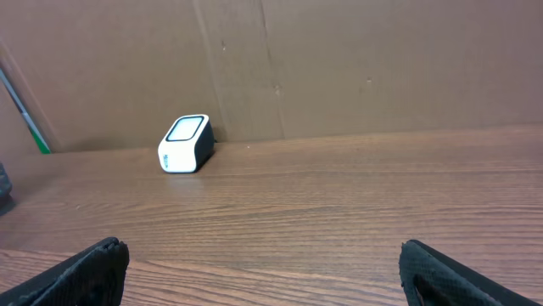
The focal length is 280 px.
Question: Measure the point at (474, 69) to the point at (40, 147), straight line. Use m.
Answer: 1.215 metres

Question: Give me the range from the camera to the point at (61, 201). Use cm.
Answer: 57.1 centimetres

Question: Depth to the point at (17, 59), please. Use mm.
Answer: 761 millimetres

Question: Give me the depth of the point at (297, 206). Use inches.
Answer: 16.5 inches

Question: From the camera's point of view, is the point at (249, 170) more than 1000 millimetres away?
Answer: no

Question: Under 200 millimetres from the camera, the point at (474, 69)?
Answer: no

